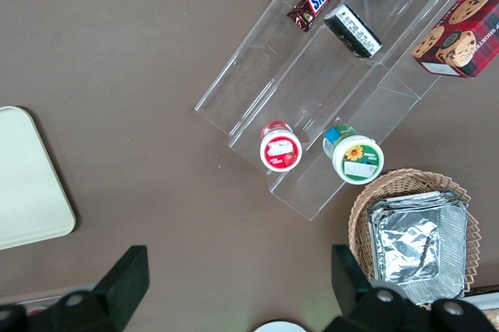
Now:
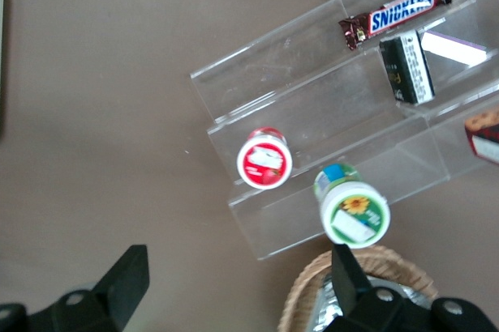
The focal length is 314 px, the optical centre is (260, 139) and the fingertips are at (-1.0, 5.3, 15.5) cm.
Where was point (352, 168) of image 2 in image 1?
[346, 125]
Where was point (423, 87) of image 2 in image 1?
[370, 41]
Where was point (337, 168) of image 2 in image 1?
[334, 131]
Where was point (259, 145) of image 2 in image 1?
[270, 141]
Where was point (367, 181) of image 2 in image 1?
[358, 131]
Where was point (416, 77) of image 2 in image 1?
[361, 37]
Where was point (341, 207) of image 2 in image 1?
[346, 159]
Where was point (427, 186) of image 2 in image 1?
[407, 112]
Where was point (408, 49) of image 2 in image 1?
[346, 20]
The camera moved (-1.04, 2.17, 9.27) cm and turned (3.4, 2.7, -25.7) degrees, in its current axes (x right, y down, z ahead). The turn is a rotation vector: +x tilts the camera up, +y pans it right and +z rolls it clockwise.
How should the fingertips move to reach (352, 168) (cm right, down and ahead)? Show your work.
Same point in image 1: (346, 125)
Lens distortion: small
Corrected for the turn = (346, 125) rotated by (-3.4, -2.7, 25.7) degrees = (324, 178)
Disparity in x = 324 - 352 = -28 px
Pixels from centre = 324 - 260 = 64 px
Depth = (focal length * move right - pixels from centre * move ahead) / disparity = (314 * (-1.04) - 64 * 9.27) / (-28) = (-326.56 - 593.28) / (-28) = -919.84 / (-28) = 32.9 cm
Right of the camera = (x - centre x) * depth / focal length = (352 - 260) * 32.9 / 314 = 9.6 cm
Down from the camera = (y - centre y) * depth / focal length = (168 - 139) * 32.9 / 314 = 3.0 cm
Offset = (right, down, depth) - fingertips = (9.6, 3.0, 32.9) - (-1.0, 5.3, 15.5) = (10.6, -2.3, 17.4) cm
If I closed now, would that point be between the fingertips? no
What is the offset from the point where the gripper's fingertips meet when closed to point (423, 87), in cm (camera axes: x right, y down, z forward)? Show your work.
Same point in image 1: (370, 41)
Lens distortion: small
Corrected for the turn = (370, 41) rotated by (-3.4, -2.7, 25.7) degrees = (379, 114)
Disparity in x = 379 - 423 = -44 px
Pixels from centre = 379 - 260 = 119 px
Depth = (focal length * move right - pixels from centre * move ahead) / disparity = (314 * (-1.04) - 119 * 9.27) / (-44) = (-326.56 - 1103.13) / (-44) = -1429.69 / (-44) = 32.5 cm
Right of the camera: about 17.0 cm
Down from the camera: about -5.5 cm
Offset = (right, down, depth) - fingertips = (17.0, -5.5, 32.5) - (-1.0, 5.3, 15.5) = (18.0, -10.8, 17.0) cm
If I closed now, would that point be between the fingertips? no
